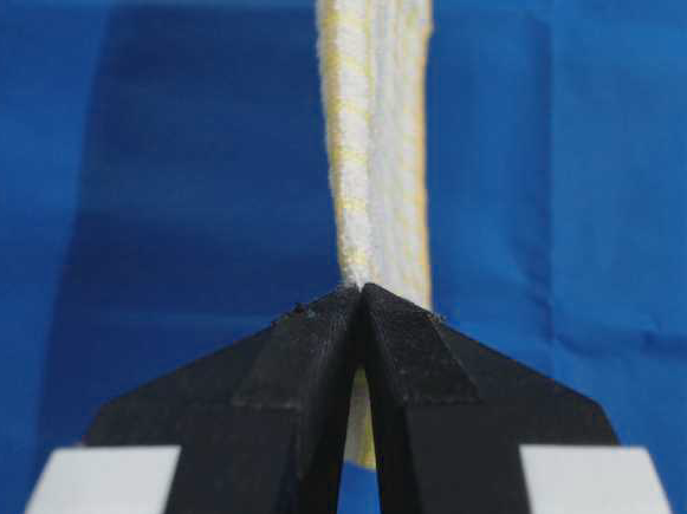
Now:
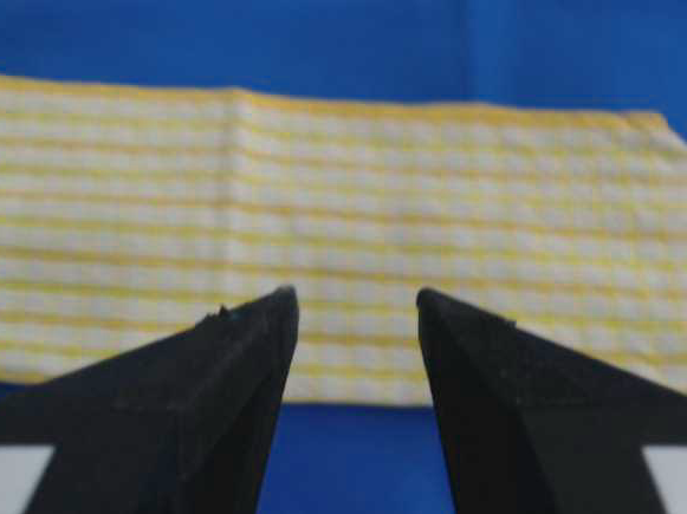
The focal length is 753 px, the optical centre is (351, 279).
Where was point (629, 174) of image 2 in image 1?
out of view
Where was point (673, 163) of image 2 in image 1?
out of view
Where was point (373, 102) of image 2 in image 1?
out of view
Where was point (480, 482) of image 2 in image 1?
on the gripper
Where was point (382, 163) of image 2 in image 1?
out of view
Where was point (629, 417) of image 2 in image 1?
on the gripper
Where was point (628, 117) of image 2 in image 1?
out of view
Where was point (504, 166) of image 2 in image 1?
out of view
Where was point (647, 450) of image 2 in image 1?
on the gripper
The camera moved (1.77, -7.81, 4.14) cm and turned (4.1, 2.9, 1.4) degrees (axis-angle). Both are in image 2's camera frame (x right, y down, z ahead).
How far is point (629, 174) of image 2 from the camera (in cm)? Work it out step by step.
In image 1: out of view, so can't triangulate
Depth ~ 32.4 cm
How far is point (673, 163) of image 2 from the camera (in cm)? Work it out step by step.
In image 1: out of view, so can't triangulate
Depth ~ 32.8 cm
